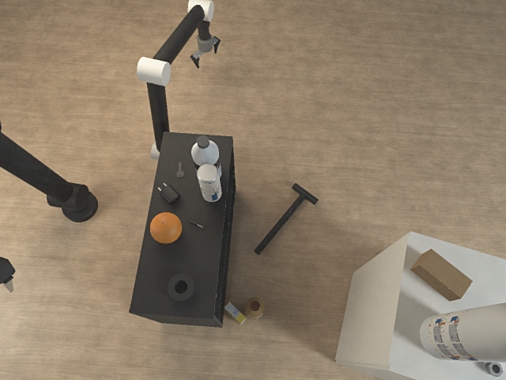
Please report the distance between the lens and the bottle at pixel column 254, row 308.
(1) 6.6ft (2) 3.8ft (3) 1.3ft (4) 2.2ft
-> 2
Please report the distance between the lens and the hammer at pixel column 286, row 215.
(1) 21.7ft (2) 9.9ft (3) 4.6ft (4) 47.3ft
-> 3
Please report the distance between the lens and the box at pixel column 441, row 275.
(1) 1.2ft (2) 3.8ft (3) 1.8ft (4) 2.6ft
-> 4
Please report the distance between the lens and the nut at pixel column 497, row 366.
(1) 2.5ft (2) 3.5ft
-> 1
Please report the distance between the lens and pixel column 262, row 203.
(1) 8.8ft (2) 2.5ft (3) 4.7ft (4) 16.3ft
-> 3
